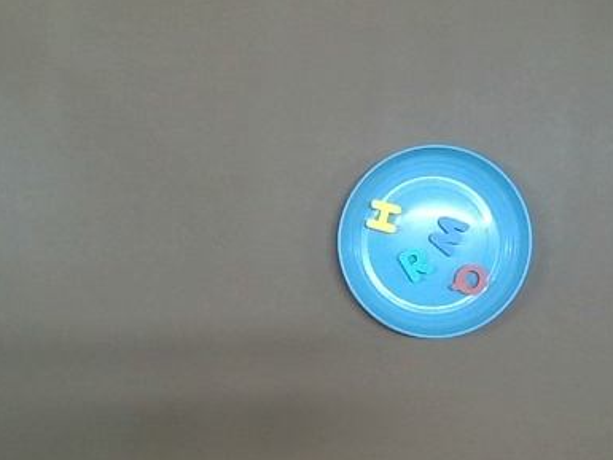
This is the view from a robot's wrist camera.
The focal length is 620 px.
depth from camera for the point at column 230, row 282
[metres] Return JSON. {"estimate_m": 0.665}
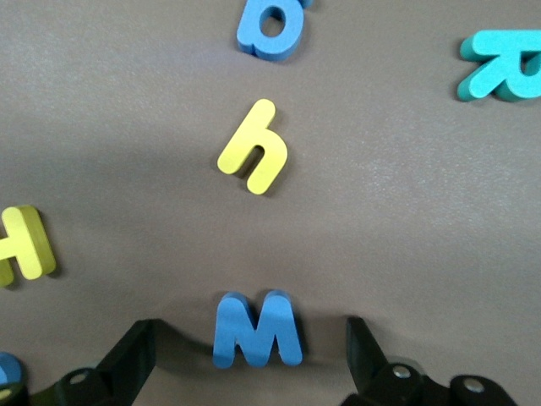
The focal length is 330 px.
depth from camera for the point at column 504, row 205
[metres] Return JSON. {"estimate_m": 0.139}
